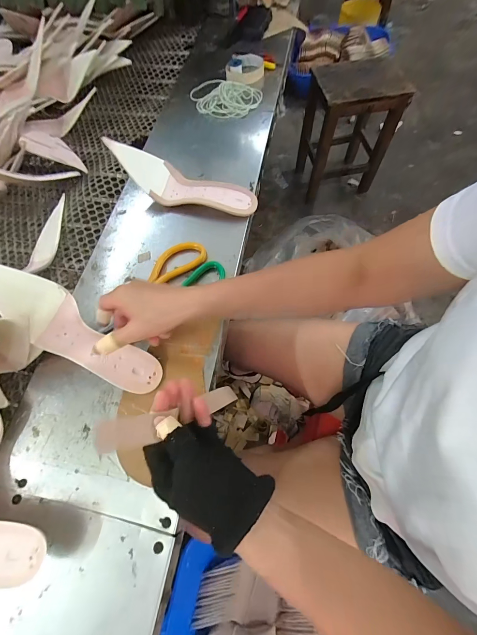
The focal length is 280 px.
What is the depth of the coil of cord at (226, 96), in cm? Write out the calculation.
Opposite edges: (190, 93), (259, 104)
True size ~ 14.6 cm
Size in the image = sqrt((259 - 190)**2 + (104 - 93)**2) = 70 px
Depth = focal length * true size / size in the image = 280 * 14.6 / 70 = 58.4 cm
